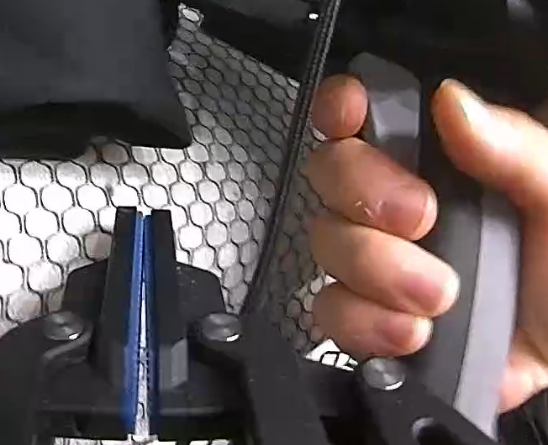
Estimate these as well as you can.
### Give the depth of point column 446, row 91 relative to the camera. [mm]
123

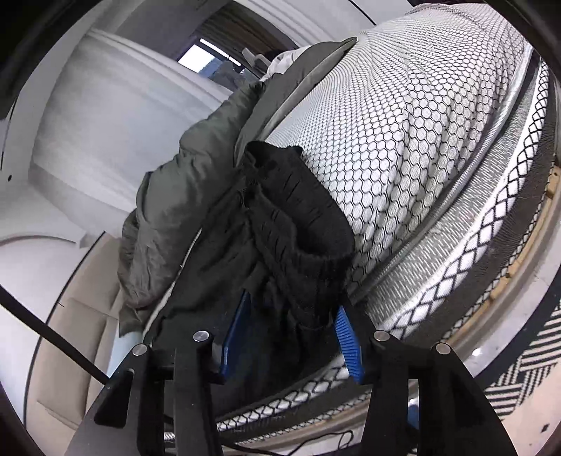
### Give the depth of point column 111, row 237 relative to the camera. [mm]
1702

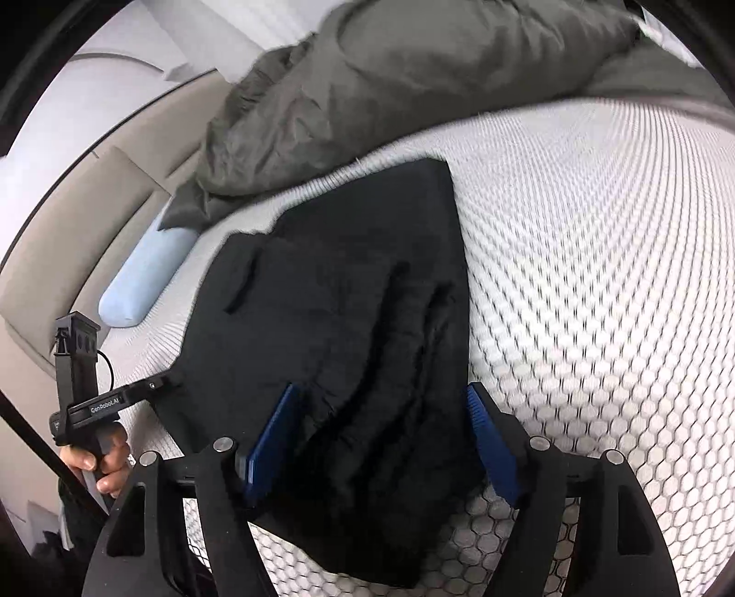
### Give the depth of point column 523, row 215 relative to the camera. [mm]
189

